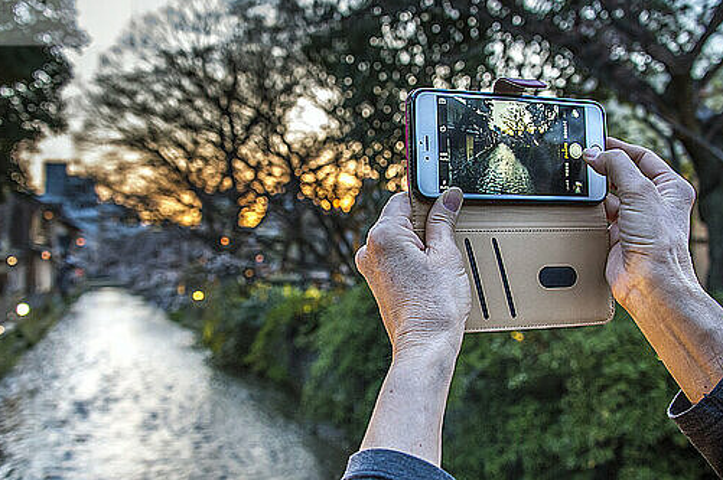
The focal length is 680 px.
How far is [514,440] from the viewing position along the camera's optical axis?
283 cm

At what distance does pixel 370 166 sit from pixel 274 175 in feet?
8.73

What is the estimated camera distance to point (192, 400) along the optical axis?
6.67 meters

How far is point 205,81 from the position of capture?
719cm

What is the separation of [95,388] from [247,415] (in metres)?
2.38

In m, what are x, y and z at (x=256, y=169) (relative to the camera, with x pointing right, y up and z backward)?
(-1.01, 0.68, -6.44)

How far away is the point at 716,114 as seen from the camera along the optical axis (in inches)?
111

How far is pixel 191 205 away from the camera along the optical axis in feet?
29.3

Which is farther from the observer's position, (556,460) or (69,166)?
(69,166)

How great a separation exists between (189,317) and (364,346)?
10.2m

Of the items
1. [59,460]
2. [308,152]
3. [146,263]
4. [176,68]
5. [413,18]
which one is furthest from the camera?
[146,263]

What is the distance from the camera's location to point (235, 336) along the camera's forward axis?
8.27 metres

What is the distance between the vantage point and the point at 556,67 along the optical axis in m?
2.88

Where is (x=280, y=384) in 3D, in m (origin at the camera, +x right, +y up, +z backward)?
(-0.82, -1.46, -6.88)

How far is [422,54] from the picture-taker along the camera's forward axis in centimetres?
315

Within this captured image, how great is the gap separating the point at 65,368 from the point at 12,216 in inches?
190

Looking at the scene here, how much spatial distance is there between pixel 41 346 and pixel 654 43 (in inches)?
421

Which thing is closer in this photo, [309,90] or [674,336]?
[674,336]

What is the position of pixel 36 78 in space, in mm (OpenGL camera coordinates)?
(-1352, 673, -2774)

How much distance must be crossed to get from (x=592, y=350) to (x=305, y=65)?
2935 mm

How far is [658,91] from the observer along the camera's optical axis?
282 centimetres

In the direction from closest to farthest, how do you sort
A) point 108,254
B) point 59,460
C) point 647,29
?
point 647,29, point 59,460, point 108,254

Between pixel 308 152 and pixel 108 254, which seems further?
pixel 108 254
